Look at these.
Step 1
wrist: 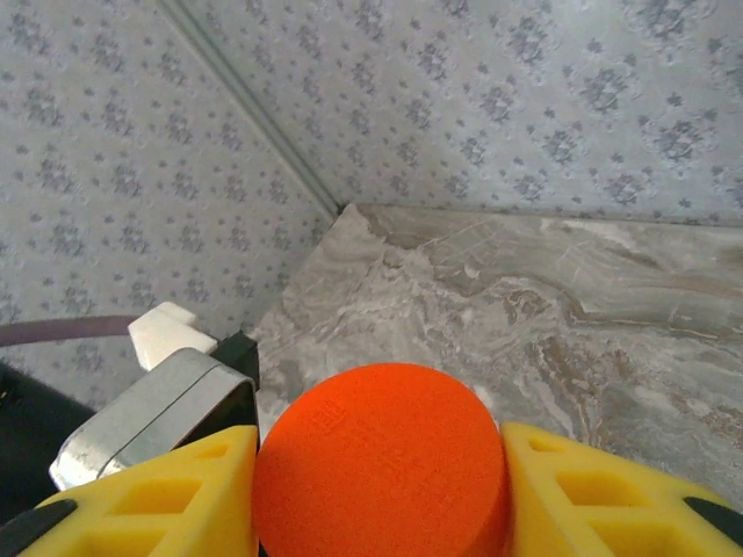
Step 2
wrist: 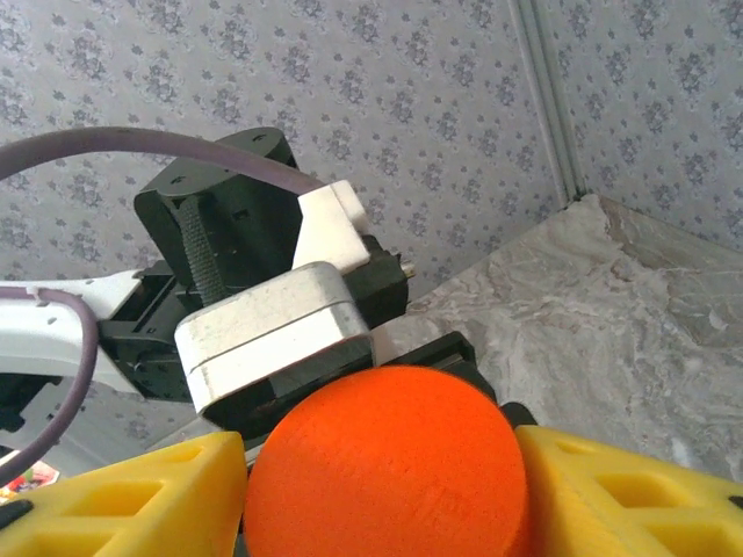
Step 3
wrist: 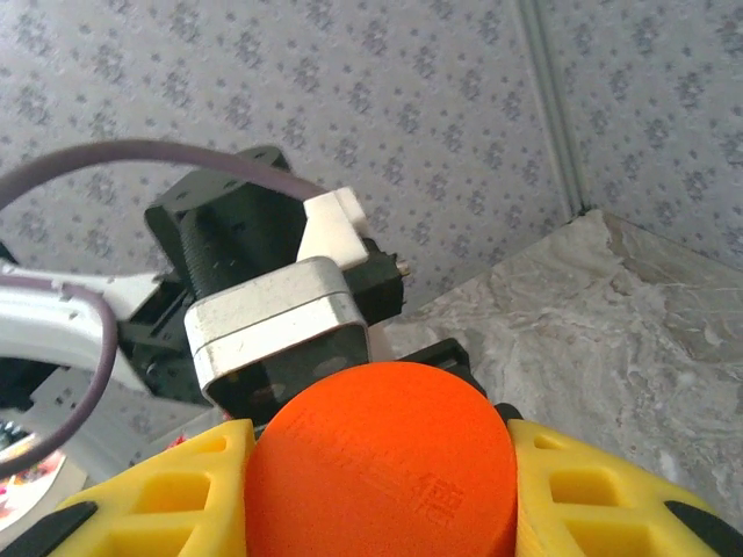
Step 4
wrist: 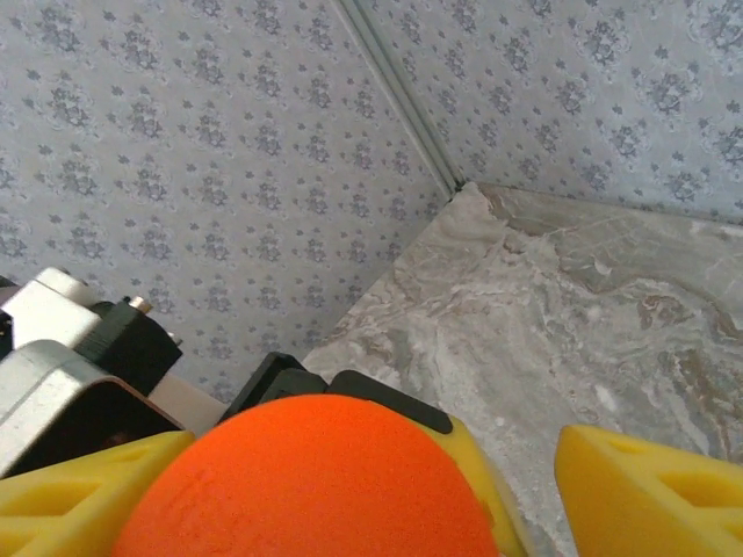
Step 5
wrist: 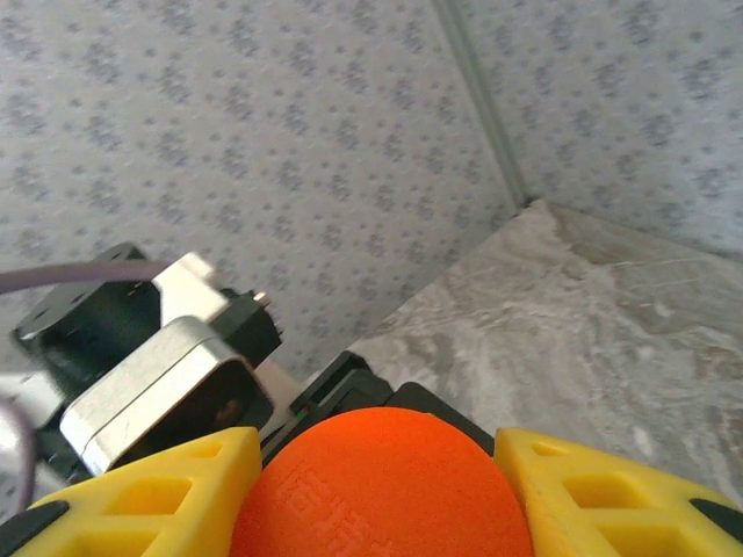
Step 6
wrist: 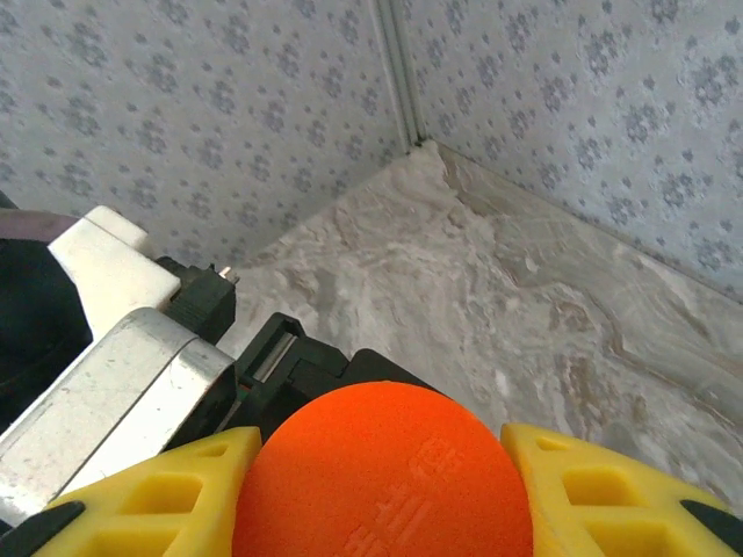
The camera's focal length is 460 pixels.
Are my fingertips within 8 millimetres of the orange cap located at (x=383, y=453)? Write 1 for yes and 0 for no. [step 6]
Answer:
0
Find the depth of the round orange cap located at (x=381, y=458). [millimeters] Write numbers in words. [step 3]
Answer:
Seventy-four millimetres.
